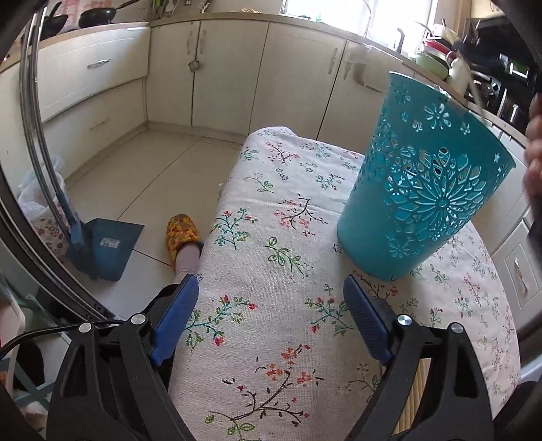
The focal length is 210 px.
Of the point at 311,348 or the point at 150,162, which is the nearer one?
the point at 311,348

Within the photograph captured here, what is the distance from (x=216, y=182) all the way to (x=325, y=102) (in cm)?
64.8

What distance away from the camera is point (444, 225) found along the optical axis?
108 millimetres

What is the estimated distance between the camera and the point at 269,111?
0.97 meters

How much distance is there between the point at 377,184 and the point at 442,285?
17.0 centimetres

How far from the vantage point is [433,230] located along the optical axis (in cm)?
11.4

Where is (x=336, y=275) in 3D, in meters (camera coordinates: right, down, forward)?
(0.056, 0.046, 0.166)

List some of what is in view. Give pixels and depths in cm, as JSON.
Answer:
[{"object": "blue dustpan", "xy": [105, 244], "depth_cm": 54.1}, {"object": "floral tablecloth", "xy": [271, 217], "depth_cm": 19.5}, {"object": "patterned slipper", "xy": [181, 234], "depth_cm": 56.7}, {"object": "basket", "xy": [420, 190], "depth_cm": 10.6}]

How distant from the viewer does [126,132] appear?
975 millimetres

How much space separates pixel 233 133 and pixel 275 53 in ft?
1.68

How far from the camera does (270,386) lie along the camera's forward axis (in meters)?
0.10

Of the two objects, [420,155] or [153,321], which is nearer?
[153,321]

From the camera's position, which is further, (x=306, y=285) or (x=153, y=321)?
(x=306, y=285)

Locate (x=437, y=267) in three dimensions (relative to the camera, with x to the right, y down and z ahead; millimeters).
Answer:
(211, 59, 195)

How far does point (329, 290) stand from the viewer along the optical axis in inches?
6.09

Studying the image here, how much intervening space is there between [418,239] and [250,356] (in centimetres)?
14.1

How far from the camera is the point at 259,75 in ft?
2.77

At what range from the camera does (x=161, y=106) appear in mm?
1026
